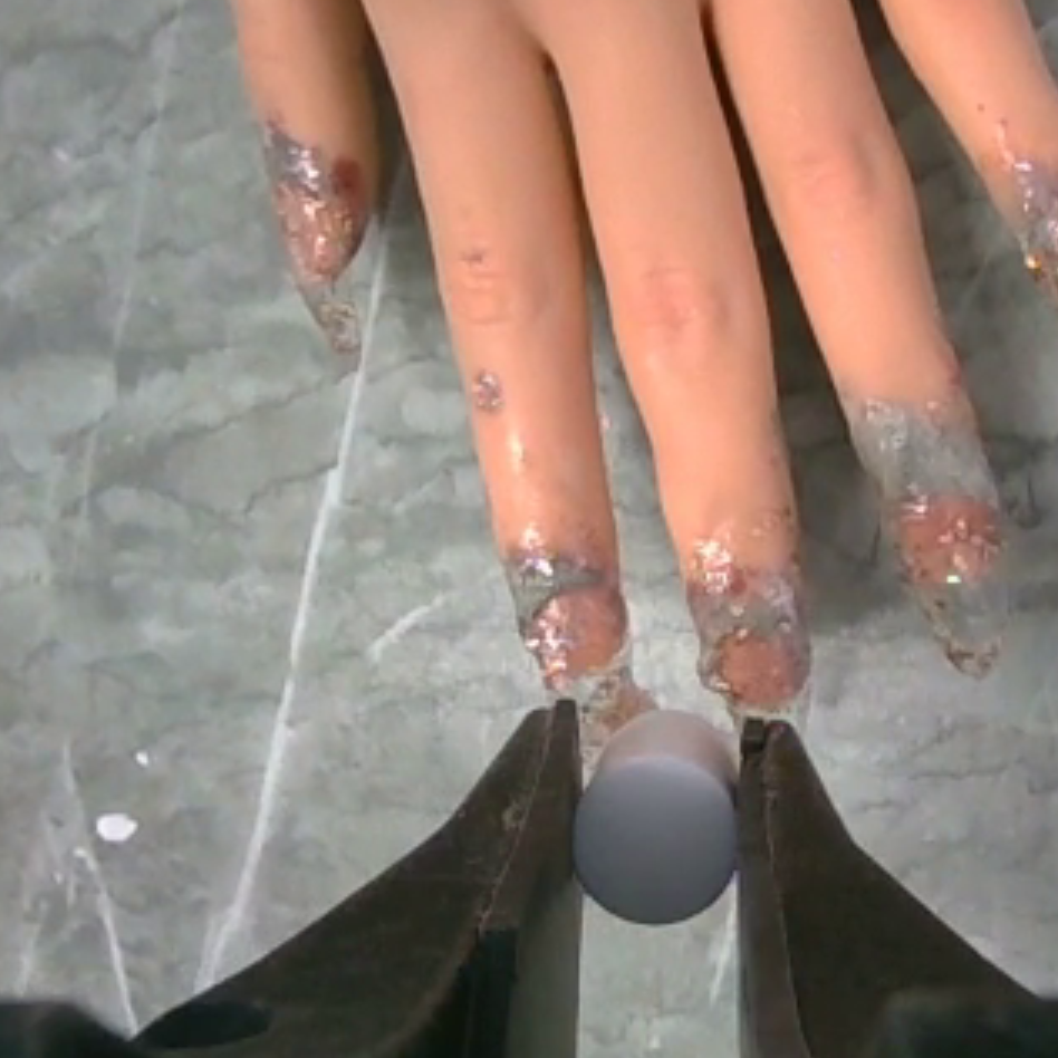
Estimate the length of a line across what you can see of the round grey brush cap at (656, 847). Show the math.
Real size ≈ 2.0 cm
Opposite edges: (656, 711), (656, 925)
Size in pixels = 925 − 711 = 214 px
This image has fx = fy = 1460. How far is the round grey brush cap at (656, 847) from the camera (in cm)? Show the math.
Distance = focal length × real size / size in pixels = 1460 × 2.0 / 214 = 13.6 cm
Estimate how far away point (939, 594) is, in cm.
16.5
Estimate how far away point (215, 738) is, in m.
0.230
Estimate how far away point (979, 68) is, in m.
0.152
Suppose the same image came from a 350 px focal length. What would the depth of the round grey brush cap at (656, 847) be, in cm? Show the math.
Distance = focal length × real size / size in pixels = 350 × 2.0 / 214 = 3.3 cm
